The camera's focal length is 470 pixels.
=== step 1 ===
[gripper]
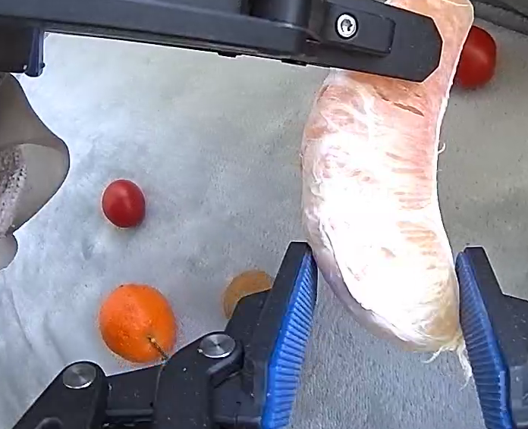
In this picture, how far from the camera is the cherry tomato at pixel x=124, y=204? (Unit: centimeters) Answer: Approx. 24.5cm.
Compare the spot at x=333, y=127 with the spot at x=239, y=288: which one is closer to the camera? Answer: The spot at x=333, y=127.
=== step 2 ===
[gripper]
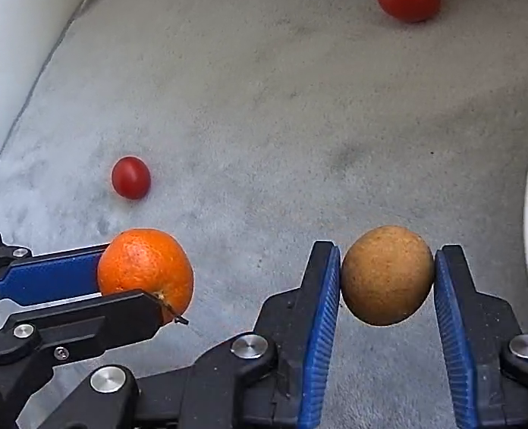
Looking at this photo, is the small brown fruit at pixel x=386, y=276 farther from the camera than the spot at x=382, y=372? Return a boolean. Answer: False
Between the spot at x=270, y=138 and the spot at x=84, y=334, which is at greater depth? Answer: The spot at x=270, y=138.
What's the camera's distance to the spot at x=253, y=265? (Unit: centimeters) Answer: Approx. 22.5cm.
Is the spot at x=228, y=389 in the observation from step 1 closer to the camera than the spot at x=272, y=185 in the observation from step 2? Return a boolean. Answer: True
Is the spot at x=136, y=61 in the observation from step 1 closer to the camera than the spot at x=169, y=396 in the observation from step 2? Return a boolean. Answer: False
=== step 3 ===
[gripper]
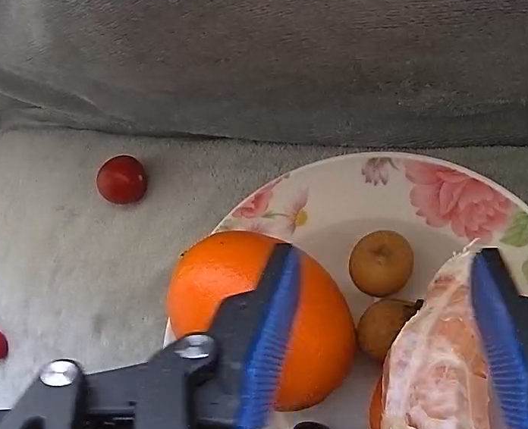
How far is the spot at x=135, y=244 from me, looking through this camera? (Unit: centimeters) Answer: Approx. 28.5cm.
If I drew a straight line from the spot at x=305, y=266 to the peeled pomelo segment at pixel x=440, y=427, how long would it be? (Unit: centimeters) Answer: Approx. 7.5cm.
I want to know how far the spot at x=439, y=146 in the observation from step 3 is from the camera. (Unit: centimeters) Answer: Approx. 20.5cm.
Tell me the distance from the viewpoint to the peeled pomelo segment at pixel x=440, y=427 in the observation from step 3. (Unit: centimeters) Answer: Approx. 11.3cm.
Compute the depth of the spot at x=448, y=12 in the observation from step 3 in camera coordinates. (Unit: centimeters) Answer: Approx. 12.1cm.
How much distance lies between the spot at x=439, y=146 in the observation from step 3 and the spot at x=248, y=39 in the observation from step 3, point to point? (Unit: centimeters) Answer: Approx. 10.3cm.
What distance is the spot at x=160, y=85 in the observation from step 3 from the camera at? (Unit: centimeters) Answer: Approx. 21.3cm.
